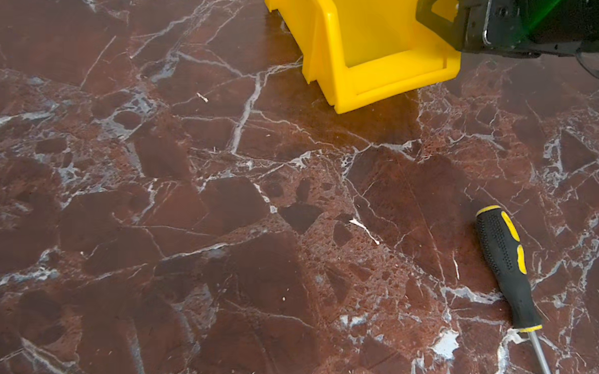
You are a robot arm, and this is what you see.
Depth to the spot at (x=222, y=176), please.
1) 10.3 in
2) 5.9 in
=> 1
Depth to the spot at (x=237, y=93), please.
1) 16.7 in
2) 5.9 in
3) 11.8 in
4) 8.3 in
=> 3
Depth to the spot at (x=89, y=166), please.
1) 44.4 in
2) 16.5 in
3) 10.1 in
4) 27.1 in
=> 3
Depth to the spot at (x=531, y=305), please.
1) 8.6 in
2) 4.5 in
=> 1
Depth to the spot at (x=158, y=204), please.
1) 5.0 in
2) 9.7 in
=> 2
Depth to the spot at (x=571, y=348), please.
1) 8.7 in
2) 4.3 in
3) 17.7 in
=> 1
